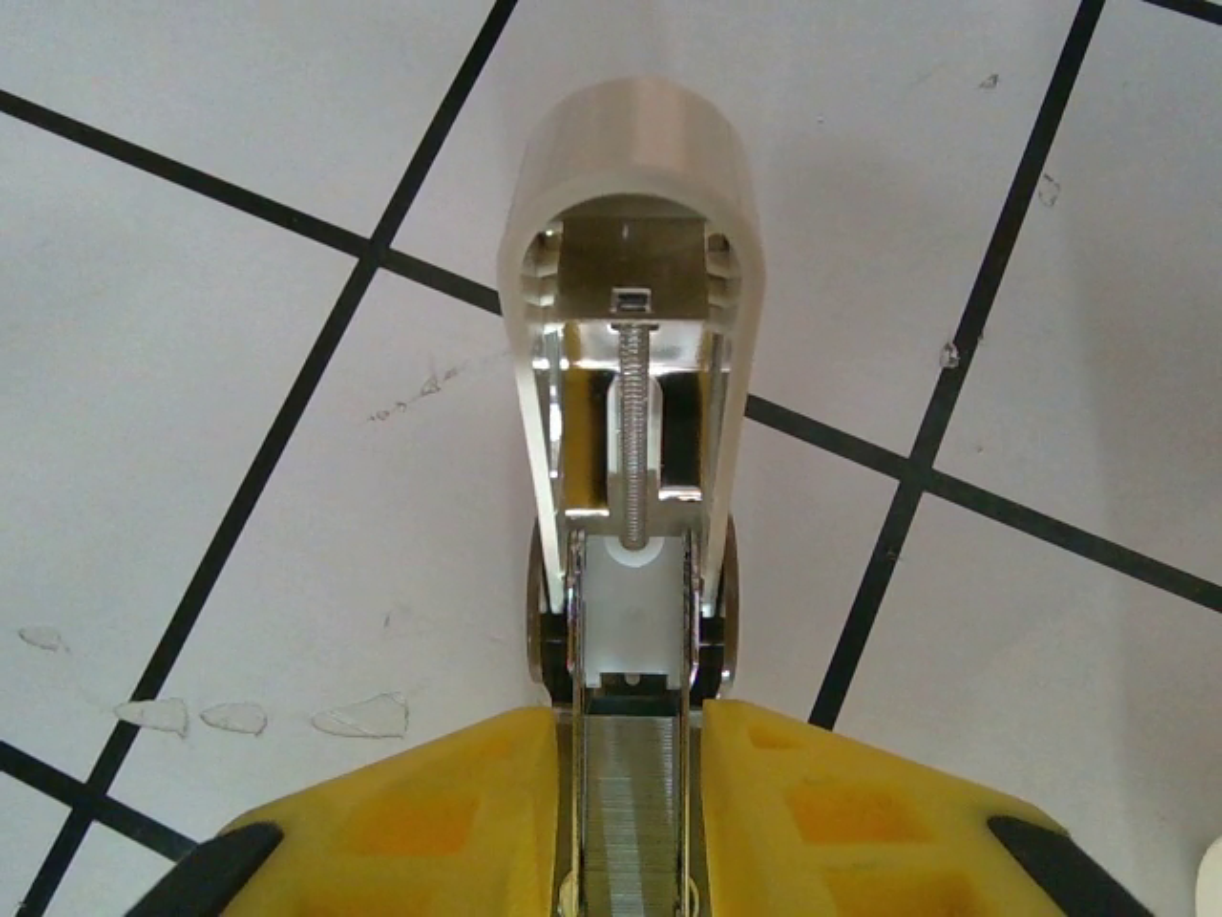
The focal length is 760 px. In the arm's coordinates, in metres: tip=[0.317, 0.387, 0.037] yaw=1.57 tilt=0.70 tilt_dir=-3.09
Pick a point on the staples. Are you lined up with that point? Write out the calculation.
Staples: pixel (632, 776)
Where the gripper would land, going straight down: (629, 738)
Gap right in the image ≈ 0.000 m
Gap up in the image ≈ -0.006 m
Image right, in the arm's axes = (cos(yaw), sin(yaw)) = (cos(1.57), sin(1.57)) = (0.001, 1.000)
Image up, in the arm's axes = (-sin(yaw), cos(yaw)) = (-1.000, 0.001)
Move = gap right * image right + gap up * image up = 0.000 * (0.001, 1.000) + (-0.006) * (-1.000, 0.001) = (0.006, 0.000) m
New position = tip + move = (0.317, 0.387) + (0.006, 0.000) = (0.323, 0.387) m
Length of the move = sqrt(0.006^2 + 0.000^2) = 0.006 m
Lined up (within 0.02 m)? 0.006 < 0.02, so yes
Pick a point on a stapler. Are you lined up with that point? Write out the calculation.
Stapler: pixel (631, 153)
Where the gripper would land, going straight down: (629, 738)
Gap right in the image ≈ 0.003 m
Gap up in the image ≈ 0.047 m
Image right, in the arm's axes = (cos(yaw), sin(yaw)) = (cos(1.57), sin(1.57)) = (0.001, 1.000)
Image up, in the arm's axes = (-sin(yaw), cos(yaw)) = (-1.000, 0.001)
Move = gap right * image right + gap up * image up = 0.003 * (0.001, 1.000) + 0.047 * (-1.000, 0.001) = (-0.047, 0.003) m
New position = tip + move = (0.317, 0.387) + (-0.047, 0.003) = (0.270, 0.390) m
Length of the move = sqrt((-0.047)^2 + 0.003^2) = 0.047 m
Lined up (within 0.02 m)? 0.047 >= 0.02, so no
